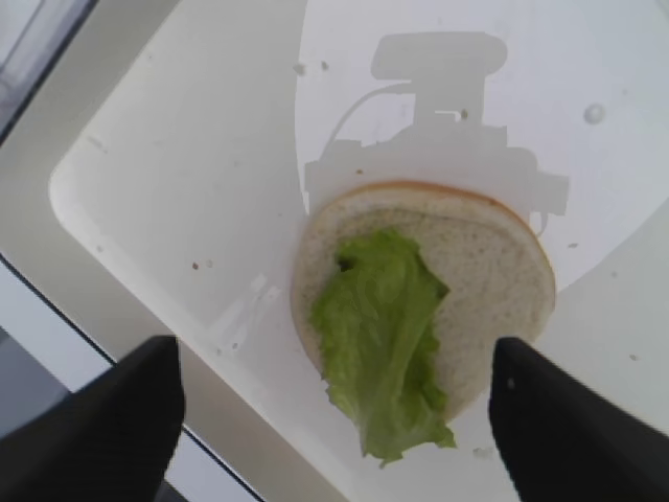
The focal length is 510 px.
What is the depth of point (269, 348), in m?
0.21
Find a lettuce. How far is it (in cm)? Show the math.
Position in the image: (372, 314)
Edge pixels: (364, 236), (411, 446)
Span in the image = √((411 - 364)² + (446 - 236)²) = 215 px
Actual span ≈ 6.8 cm
Depth = focal length × actual span / span in the image = 510 × 6.8 / 215 = 16.1 cm
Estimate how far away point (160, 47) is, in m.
0.17
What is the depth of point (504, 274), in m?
0.17
